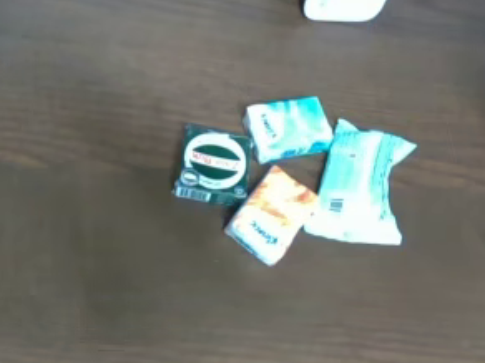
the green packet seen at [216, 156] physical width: 2.3 inches
